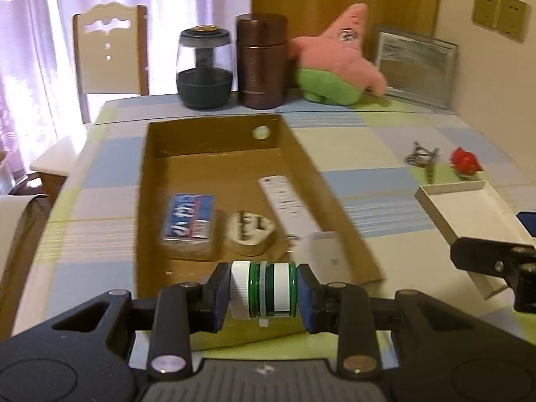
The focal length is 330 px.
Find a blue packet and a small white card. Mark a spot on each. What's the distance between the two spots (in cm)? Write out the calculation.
Blue packet: pixel (188, 215), depth ≈ 36.5 cm
Small white card: pixel (323, 254), depth ≈ 30.0 cm
Offset across the image ≈ 14.5 cm
Depth offset = 36.5 − 30.0 = 6.5 cm
Distance = √(offset across the image² + depth offset²) = √(14.5² + 6.5²) = 15.9 cm
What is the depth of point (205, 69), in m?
0.63
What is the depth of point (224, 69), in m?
0.66
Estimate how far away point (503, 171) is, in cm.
52.9
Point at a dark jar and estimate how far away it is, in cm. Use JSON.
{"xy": [205, 66], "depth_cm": 63.3}
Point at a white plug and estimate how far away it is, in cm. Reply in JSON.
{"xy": [246, 228], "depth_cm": 37.0}
